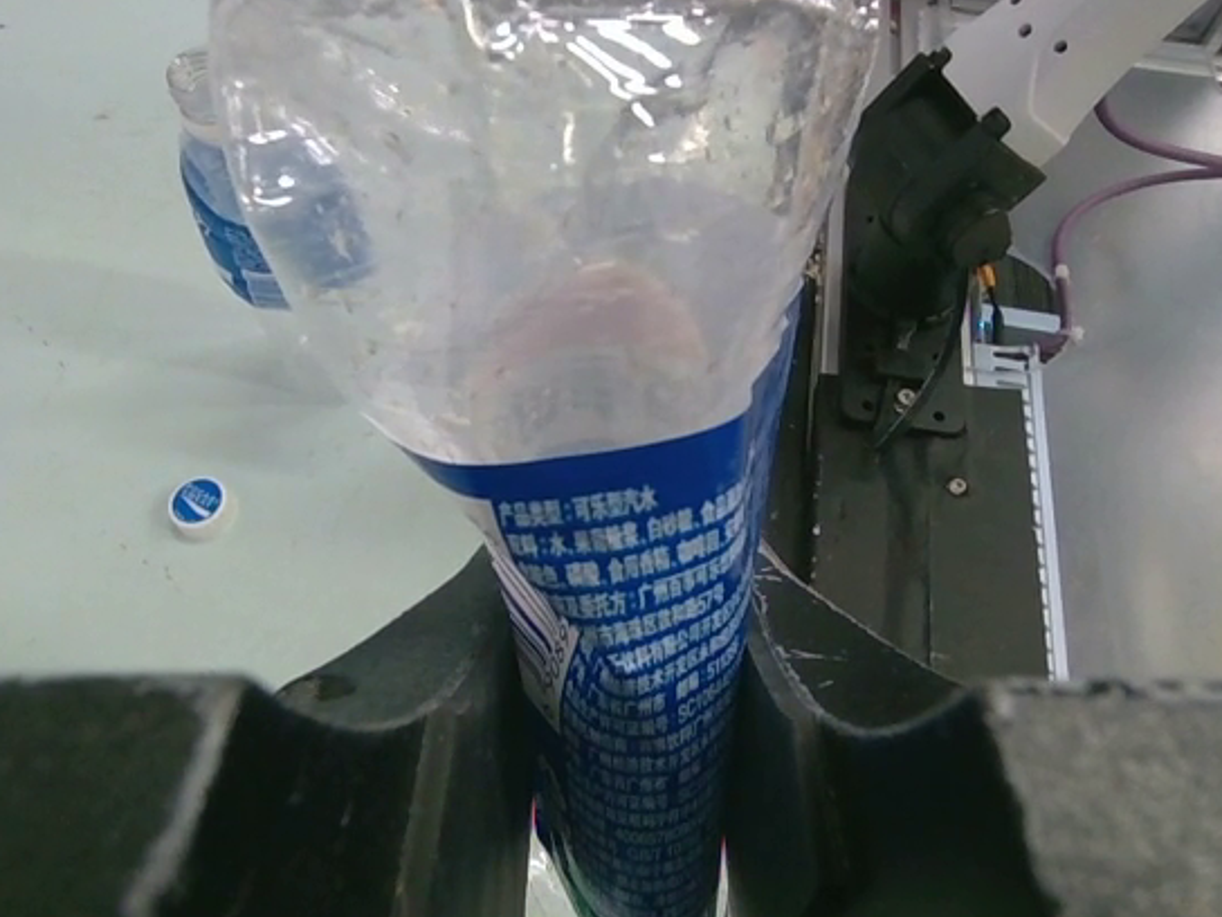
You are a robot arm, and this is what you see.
The side of the image the bottle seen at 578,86 must move toward to reach the white cap seen at 198,511 is the left.
Taking the white cap seen at 198,511 as reference, the blue label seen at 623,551 appears on the right side in the photo.
The blue label is the target; the vertical direction the bottle needs to travel in the image is down.
Considering only the image's vertical axis, the way the white cap seen at 198,511 lies from the bottle is down.
Distance to the camera of the white cap seen at 198,511, compared with the bottle: farther.
Against the white cap seen at 198,511, in depth from the camera, the blue label is closer.
